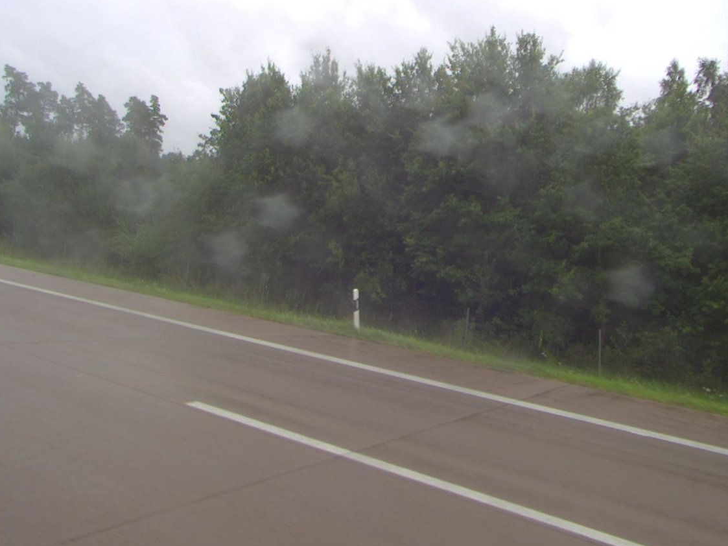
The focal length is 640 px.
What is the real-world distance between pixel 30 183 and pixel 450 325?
32.1 metres

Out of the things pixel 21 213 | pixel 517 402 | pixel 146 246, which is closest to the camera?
pixel 517 402

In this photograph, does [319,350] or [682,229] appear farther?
[682,229]

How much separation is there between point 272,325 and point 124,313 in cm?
289

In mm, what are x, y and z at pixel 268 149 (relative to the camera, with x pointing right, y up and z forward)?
(-4913, 6132, 33047)

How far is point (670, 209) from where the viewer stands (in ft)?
75.9

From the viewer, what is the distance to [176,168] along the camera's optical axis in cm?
4874

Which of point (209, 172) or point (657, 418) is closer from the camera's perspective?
point (657, 418)

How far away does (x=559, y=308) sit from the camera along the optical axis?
25.9m

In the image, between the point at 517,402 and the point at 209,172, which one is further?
the point at 209,172

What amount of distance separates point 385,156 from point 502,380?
23.8 m

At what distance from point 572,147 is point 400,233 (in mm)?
8453

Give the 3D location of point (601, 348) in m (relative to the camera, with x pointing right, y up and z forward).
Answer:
(9.65, -2.95, 25.73)

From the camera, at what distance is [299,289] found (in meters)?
35.5

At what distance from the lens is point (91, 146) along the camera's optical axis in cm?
4366

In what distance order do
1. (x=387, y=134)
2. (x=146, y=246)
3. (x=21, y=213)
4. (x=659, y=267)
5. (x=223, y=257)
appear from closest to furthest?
(x=659, y=267) → (x=387, y=134) → (x=146, y=246) → (x=223, y=257) → (x=21, y=213)

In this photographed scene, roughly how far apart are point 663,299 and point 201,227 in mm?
23526

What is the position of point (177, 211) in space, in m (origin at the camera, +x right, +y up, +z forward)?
(-10.64, 3.38, 36.81)

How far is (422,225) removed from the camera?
92.6 ft

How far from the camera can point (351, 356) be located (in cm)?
1039

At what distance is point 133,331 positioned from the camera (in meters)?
9.92

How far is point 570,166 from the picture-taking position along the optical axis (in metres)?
24.2

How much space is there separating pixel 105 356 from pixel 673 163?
28.4m
